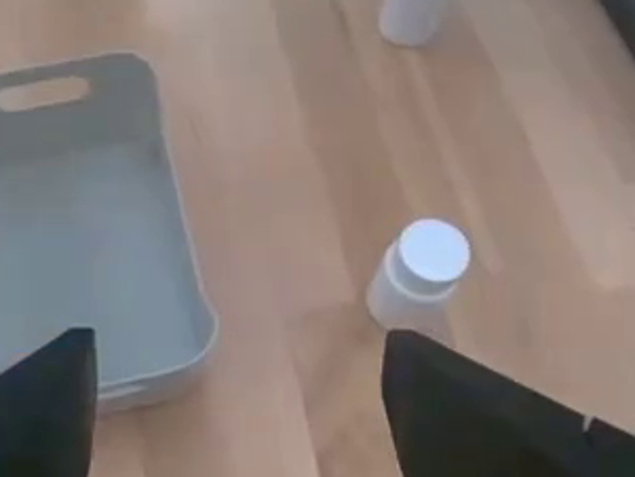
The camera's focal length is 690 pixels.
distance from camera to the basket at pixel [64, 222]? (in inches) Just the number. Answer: 16.4
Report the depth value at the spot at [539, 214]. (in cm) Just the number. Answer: 47.1
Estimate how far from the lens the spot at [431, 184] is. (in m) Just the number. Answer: 0.470
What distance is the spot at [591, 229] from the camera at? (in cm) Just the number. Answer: 47.0
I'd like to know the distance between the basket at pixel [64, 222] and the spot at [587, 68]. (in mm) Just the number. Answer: 381
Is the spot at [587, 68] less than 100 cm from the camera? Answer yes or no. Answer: yes
